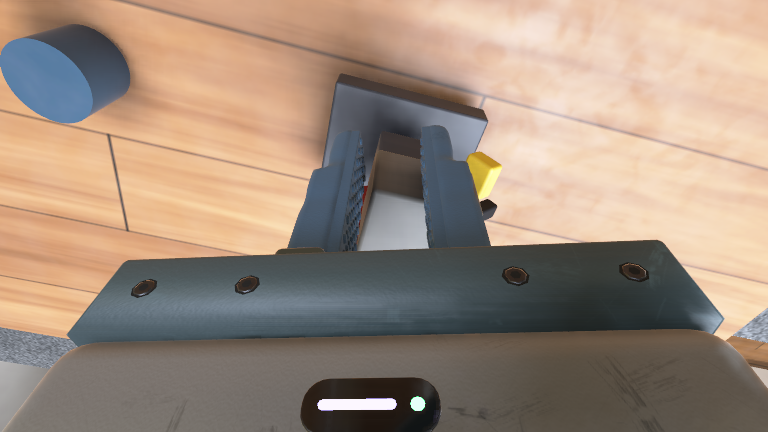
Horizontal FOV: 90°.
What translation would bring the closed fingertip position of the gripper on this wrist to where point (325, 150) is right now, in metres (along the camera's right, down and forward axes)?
(-0.047, -0.022, 0.131)

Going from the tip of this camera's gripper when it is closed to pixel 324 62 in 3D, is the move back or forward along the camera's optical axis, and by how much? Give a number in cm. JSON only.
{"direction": "forward", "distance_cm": 12.7}

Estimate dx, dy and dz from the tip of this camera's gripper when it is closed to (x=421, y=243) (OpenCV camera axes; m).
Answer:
(0.012, 0.039, -0.001)

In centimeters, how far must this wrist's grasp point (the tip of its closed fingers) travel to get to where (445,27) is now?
15.6

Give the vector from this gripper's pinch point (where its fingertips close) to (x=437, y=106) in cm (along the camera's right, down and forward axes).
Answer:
(3.4, -4.9, 10.9)

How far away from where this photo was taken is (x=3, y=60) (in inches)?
9.85

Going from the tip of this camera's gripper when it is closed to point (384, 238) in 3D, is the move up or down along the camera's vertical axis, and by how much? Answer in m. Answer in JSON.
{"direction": "down", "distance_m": 0.037}

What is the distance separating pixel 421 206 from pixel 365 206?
0.03 metres

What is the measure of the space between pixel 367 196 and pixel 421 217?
0.095 feet

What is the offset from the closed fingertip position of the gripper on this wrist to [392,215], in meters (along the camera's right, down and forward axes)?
(0.000, 0.027, -0.009)

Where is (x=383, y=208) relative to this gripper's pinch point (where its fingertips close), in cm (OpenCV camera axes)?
(-0.4, 2.5, -1.1)

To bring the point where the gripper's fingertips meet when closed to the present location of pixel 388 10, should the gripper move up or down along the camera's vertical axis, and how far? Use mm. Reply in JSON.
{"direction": "up", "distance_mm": 113}

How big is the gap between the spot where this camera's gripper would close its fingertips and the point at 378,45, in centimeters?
15.2

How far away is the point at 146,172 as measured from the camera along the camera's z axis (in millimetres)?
353

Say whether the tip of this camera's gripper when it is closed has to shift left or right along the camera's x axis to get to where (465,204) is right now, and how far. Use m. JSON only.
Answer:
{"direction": "right", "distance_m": 0.020}

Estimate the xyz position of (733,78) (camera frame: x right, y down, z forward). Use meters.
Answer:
(0.255, -0.100, 0.283)

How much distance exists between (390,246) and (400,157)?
40mm

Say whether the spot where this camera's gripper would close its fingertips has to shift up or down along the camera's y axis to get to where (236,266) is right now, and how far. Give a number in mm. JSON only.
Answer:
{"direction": "down", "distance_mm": 38}

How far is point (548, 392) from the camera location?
0.174ft

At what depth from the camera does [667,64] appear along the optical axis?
27.9 centimetres
